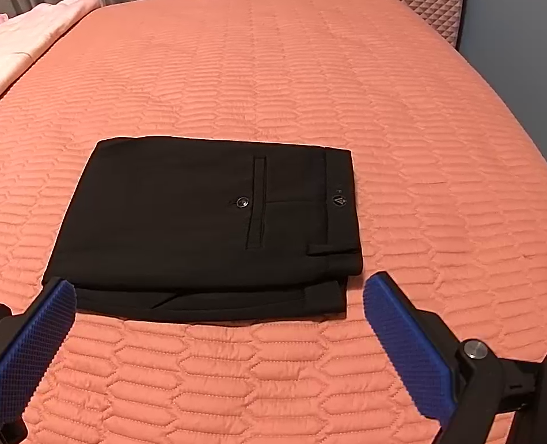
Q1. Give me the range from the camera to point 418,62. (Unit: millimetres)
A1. 726 millimetres

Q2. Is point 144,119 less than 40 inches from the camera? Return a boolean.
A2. true

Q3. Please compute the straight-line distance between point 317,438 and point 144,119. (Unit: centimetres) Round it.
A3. 56 centimetres

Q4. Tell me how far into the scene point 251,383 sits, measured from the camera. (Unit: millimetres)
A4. 292 millimetres

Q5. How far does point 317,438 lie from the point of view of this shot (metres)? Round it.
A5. 0.26 metres

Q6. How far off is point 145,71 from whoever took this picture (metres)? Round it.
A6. 0.72 metres

